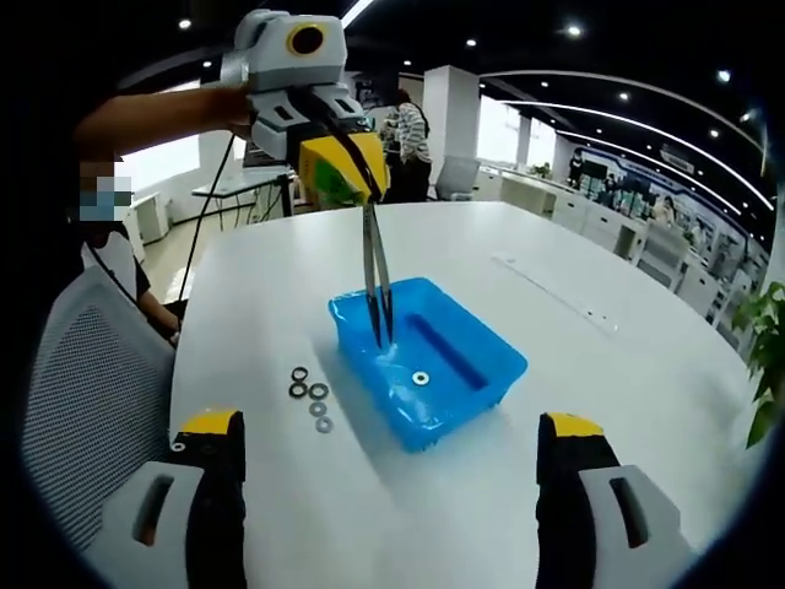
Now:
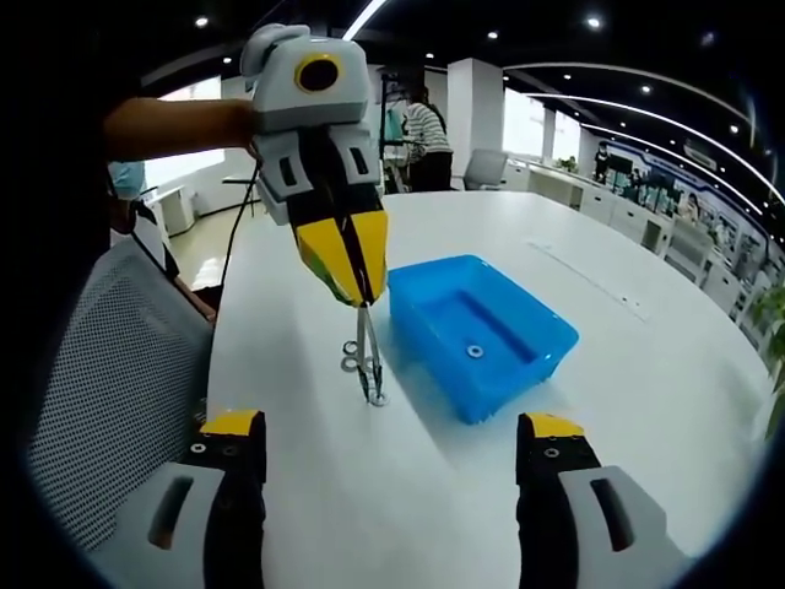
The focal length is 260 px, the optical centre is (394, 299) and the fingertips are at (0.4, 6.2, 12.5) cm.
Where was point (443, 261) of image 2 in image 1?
[393, 286]
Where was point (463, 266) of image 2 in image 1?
[413, 290]
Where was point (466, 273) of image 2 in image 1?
[417, 296]
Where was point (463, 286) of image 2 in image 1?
[414, 310]
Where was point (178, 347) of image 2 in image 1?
[142, 372]
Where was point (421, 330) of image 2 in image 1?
[365, 358]
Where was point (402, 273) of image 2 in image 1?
[350, 299]
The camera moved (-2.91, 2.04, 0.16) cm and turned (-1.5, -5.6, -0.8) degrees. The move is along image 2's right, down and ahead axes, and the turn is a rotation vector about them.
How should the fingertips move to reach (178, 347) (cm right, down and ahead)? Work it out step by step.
In image 1: (142, 372)
Lens distortion: too large to triangulate
Depth by eye: about 20.3 cm
Right of the camera: about -23.2 cm
Down from the camera: about 5.2 cm
From the fingertips = (right, down, depth) - fingertips = (-23.2, 5.2, 20.3) - (0.4, 6.2, 12.5) = (-23.6, -1.0, 7.8) cm
Between the fingers? no
